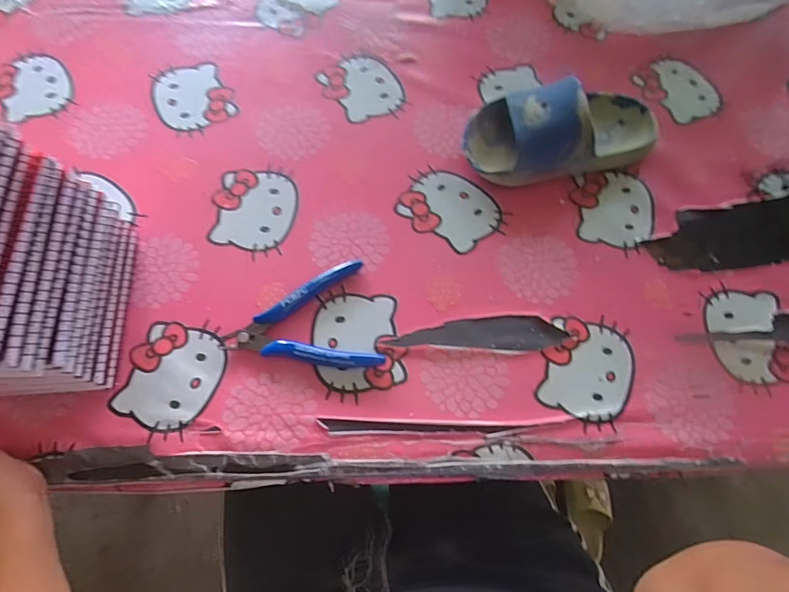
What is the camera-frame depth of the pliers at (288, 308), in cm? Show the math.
Edge pixels: (225, 336), (385, 361)
Actual size across the view ≈ 12.7 cm
Apparent size = sqrt((385 - 225)^2 + (361 - 336)^2) = 162 px
Focal length ≈ 440 px
Distance = focal length * actual size / apparent size = 440 * 12.7 / 162 = 34.5 cm
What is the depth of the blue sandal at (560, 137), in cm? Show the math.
Edge pixels: (462, 150), (652, 115)
Actual size across the view ≈ 17.1 cm
Apparent size = sqrt((652 - 462)^2 + (150 - 115)^2) = 193 px
Distance = focal length * actual size / apparent size = 440 * 17.1 / 193 = 39.0 cm
